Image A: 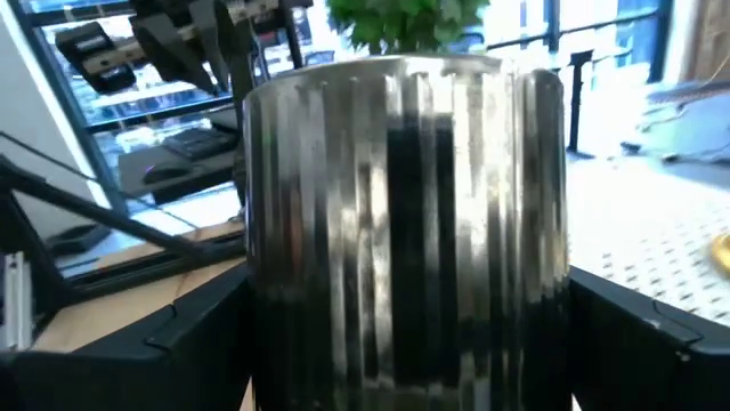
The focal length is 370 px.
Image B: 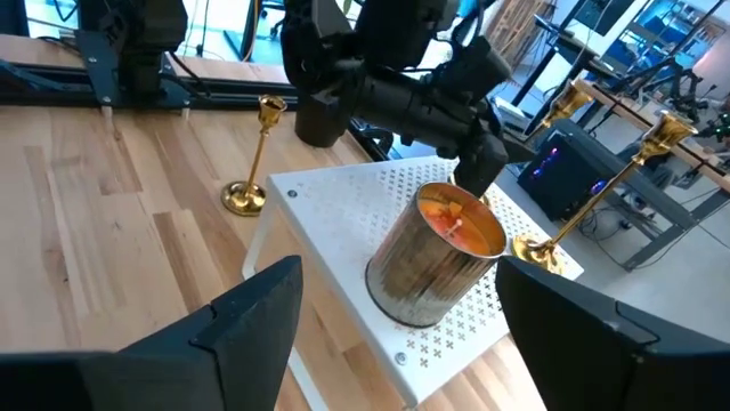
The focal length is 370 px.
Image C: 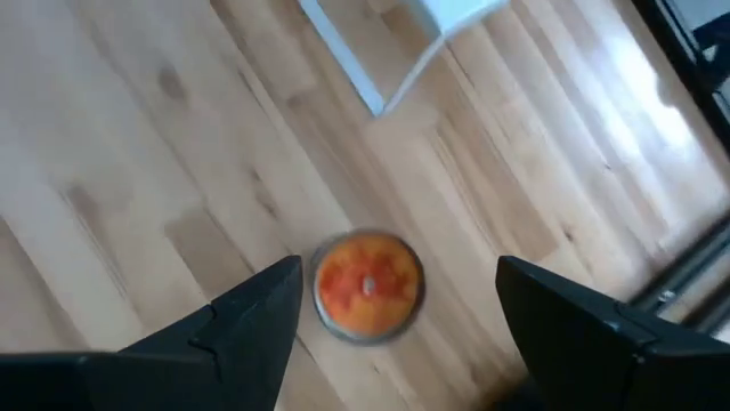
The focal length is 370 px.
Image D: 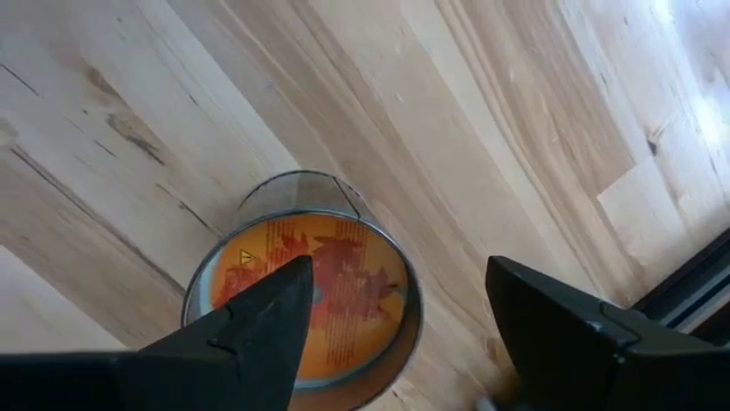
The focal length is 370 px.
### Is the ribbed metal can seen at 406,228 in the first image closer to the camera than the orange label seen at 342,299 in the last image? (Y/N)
Y.

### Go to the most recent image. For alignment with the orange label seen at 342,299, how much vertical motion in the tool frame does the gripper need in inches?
1 down

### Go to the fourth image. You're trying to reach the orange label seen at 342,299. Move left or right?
left

